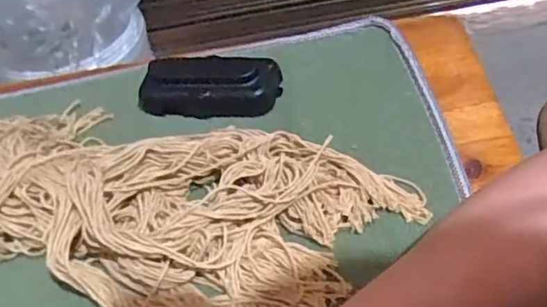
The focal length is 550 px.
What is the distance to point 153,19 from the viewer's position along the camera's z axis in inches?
66.04

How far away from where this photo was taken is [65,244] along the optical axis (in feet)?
1.16

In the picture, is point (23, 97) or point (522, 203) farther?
point (23, 97)

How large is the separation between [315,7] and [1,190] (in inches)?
55.96

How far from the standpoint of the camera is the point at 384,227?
0.35 meters

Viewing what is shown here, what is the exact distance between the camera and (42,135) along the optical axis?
0.43 m

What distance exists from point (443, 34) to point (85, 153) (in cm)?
30.7

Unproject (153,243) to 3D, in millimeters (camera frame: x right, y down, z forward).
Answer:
(-68, 53, 338)

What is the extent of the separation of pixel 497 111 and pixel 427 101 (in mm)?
54

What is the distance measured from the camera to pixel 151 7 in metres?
1.65

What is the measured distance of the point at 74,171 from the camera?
371 millimetres

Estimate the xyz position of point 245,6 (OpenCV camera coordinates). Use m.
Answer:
(-0.075, -0.433, 1.667)

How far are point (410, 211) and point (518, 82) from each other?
121.1 centimetres

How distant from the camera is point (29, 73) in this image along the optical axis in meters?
1.14

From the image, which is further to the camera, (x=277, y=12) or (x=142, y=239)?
(x=277, y=12)

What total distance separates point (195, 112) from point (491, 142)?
0.740 feet

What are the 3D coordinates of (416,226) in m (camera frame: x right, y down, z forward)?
(0.092, 0.046, 0.343)

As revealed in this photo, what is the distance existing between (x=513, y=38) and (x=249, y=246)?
137.5 cm

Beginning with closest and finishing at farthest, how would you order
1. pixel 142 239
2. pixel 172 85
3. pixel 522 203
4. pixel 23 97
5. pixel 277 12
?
pixel 522 203 < pixel 142 239 < pixel 172 85 < pixel 23 97 < pixel 277 12

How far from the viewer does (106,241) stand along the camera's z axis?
341 mm

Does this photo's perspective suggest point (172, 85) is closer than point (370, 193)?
No

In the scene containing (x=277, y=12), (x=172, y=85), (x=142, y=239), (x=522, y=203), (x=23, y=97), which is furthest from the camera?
(x=277, y=12)

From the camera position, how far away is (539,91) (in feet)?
4.54
